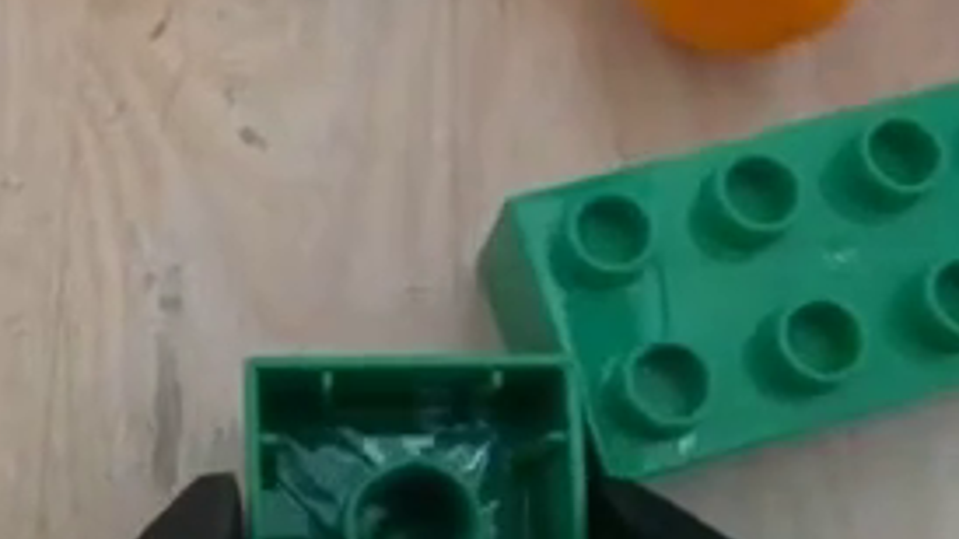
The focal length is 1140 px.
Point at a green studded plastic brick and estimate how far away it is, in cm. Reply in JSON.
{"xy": [778, 281], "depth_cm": 11.4}
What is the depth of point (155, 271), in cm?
13.3
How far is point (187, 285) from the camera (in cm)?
13.3
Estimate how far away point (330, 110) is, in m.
0.14
